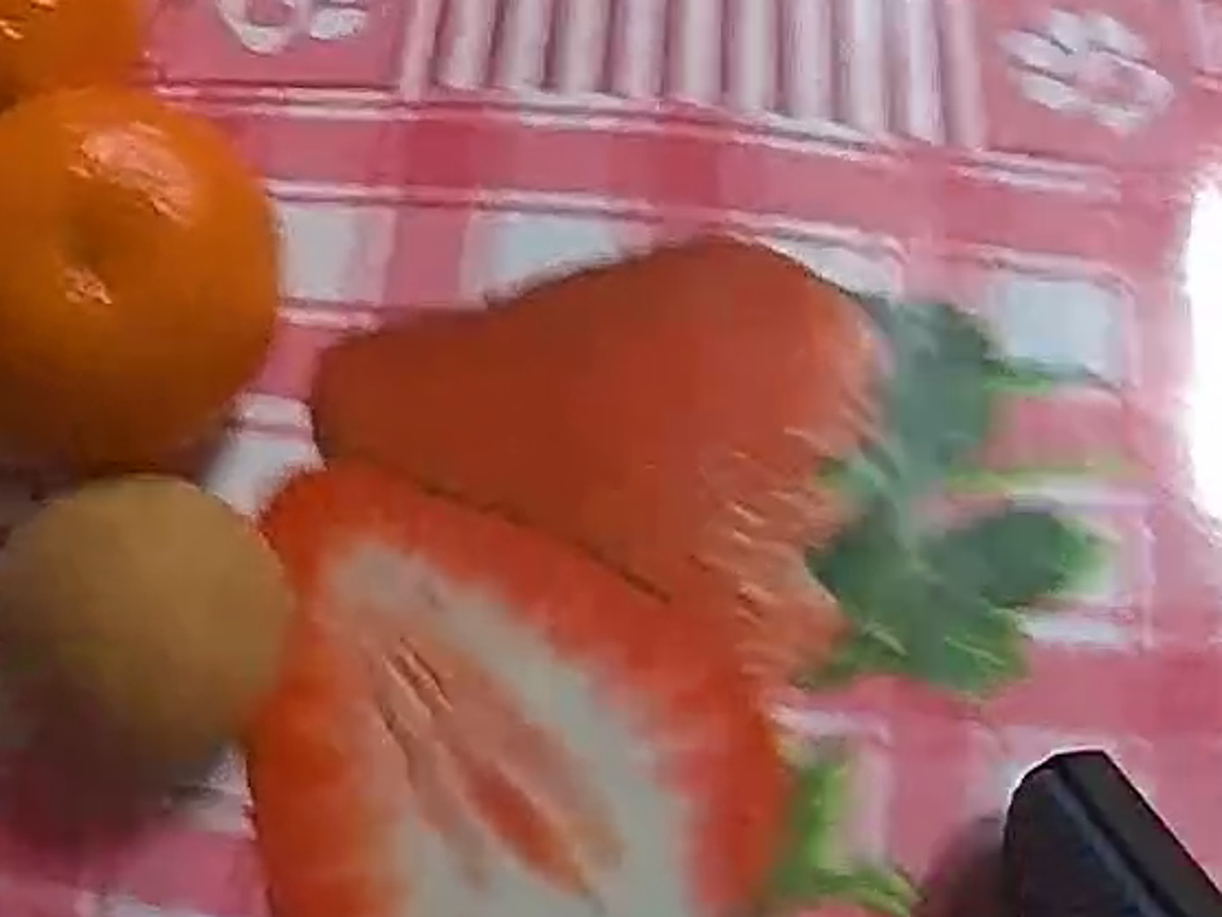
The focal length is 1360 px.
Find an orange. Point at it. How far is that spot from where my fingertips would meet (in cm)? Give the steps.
Where the fingertips would meet: pixel (443, 739), depth ≈ 12.9 cm
Orange: pixel (93, 264), depth ≈ 11.2 cm
Ahead = object depth − fingertip depth = 11.2 − 12.9 = -1.7 cm
Right of the fingertips ≈ -3.0 cm
Down from the fingertips ≈ -4.5 cm
Distance = √(ahead² + right² + down²) = √((-1.7)² + (-3.0)² + (-4.5)²) = 5.7 cm
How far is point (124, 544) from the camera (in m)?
0.11
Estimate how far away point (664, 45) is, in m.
0.15
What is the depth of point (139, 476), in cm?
11.4
